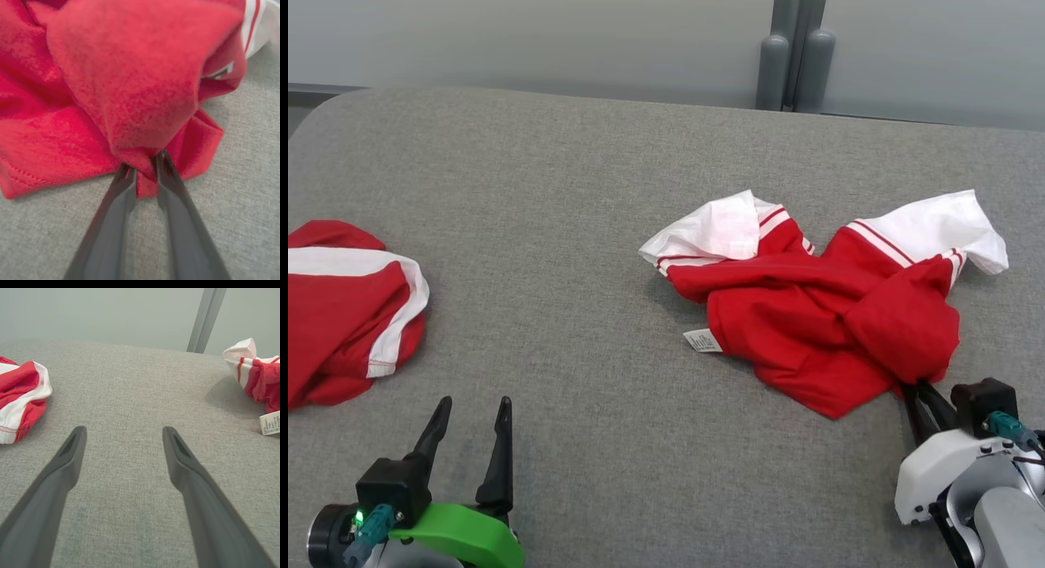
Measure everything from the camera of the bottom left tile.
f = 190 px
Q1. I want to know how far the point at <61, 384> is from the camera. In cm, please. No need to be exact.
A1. 25

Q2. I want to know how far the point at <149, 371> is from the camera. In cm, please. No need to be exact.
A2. 31

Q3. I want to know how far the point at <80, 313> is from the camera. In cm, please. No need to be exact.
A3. 63

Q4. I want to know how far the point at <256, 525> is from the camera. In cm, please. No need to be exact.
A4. 16

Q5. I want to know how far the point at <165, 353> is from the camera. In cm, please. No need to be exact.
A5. 39

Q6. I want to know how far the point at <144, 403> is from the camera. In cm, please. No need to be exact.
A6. 24

